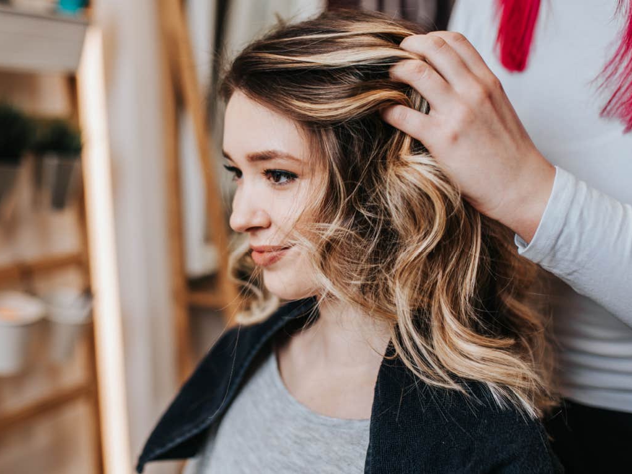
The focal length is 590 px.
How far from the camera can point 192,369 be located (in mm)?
1912

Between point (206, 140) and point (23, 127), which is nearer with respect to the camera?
point (23, 127)

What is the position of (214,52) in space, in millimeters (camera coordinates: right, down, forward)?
(-279, -506, 1608)

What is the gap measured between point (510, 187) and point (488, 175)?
0.07ft

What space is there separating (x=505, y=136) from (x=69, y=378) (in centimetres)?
167

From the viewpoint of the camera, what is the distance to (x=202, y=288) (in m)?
2.03

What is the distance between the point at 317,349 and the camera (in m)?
0.82

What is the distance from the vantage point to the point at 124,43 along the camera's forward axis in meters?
1.60

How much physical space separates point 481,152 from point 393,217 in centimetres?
16

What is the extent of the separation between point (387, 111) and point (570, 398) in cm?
45

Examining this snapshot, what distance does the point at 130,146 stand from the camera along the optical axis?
163 cm

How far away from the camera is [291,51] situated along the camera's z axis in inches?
25.9

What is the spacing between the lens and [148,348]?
67.4 inches

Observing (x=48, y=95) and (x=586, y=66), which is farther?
(x=48, y=95)

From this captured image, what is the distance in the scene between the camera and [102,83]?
5.20 ft

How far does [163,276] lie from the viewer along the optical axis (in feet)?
5.73

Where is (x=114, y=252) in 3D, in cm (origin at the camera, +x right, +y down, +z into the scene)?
(-57, 4, 165)

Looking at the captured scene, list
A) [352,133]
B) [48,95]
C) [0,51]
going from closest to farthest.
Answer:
[352,133], [0,51], [48,95]

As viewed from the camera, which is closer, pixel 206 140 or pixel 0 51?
pixel 0 51

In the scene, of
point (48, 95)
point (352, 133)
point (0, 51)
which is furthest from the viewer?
point (48, 95)

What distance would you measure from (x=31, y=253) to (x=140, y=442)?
2.07 feet

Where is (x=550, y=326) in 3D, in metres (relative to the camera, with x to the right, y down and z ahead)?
(0.30, 0.11, 0.75)

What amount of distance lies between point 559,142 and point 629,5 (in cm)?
16
